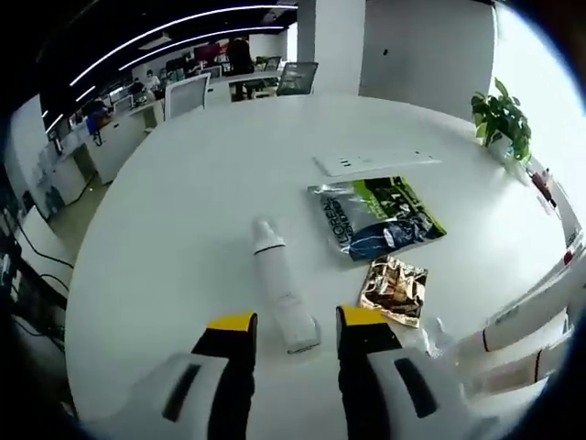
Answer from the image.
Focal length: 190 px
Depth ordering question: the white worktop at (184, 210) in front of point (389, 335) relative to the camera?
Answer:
No
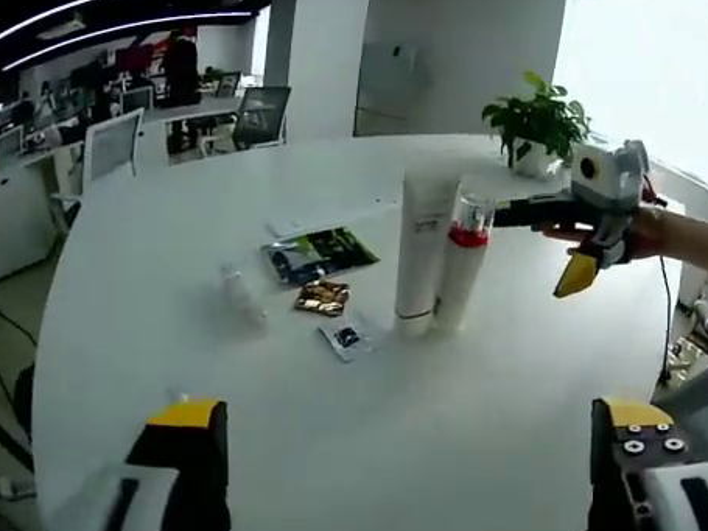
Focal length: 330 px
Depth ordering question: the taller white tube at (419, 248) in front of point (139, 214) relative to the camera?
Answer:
Yes
